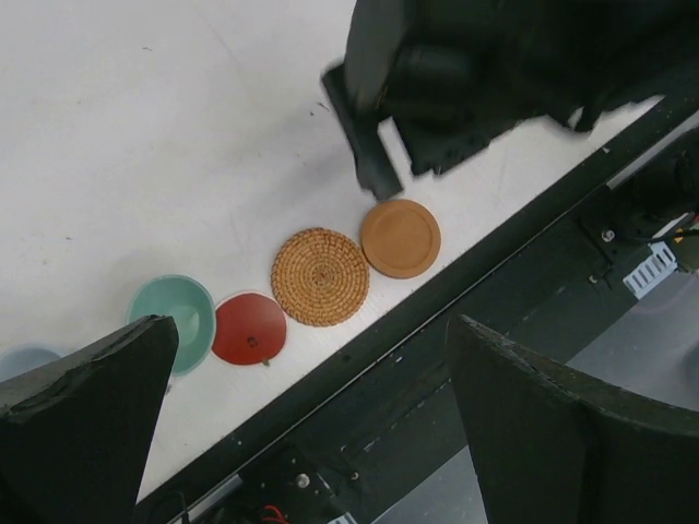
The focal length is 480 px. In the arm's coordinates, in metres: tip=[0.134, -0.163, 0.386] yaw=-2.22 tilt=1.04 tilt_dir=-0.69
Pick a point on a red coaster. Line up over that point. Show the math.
Red coaster: pixel (249, 341)
Going straight down, the gripper lands at: (288, 337)
Error right in the image ≈ -0.042 m
Error up in the image ≈ -0.004 m
Image right, in the arm's axes = (cos(yaw), sin(yaw)) = (cos(-2.22), sin(-2.22)) = (-0.605, -0.797)
Image up, in the arm's axes = (-sin(yaw), cos(yaw)) = (0.797, -0.605)
Move = error right × image right + error up × image up = -0.042 × (-0.605, -0.797) + (-0.004) × (0.797, -0.605) = (0.022, 0.036) m
New position = tip + move = (0.134, -0.163) + (0.022, 0.036) = (0.156, -0.127) m
Length of the move = √(0.022² + 0.036²) = 0.042 m
Already lined up (within 0.02 m)? 0.042 ≥ 0.02, so no
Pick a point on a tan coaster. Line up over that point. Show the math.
Tan coaster: pixel (320, 273)
Going straight down, the gripper lands at: (288, 337)
Error right in the image ≈ 0.034 m
Error up in the image ≈ 0.070 m
Image right, in the arm's axes = (cos(yaw), sin(yaw)) = (cos(-2.22), sin(-2.22)) = (-0.605, -0.797)
Image up, in the arm's axes = (-sin(yaw), cos(yaw)) = (0.797, -0.605)
Move = error right × image right + error up × image up = 0.034 × (-0.605, -0.797) + 0.070 × (0.797, -0.605) = (0.035, -0.069) m
New position = tip + move = (0.134, -0.163) + (0.035, -0.069) = (0.169, -0.232) m
Length of the move = √(0.035² + (-0.069)²) = 0.077 m
Already lined up (within 0.02 m)? 0.077 ≥ 0.02, so no
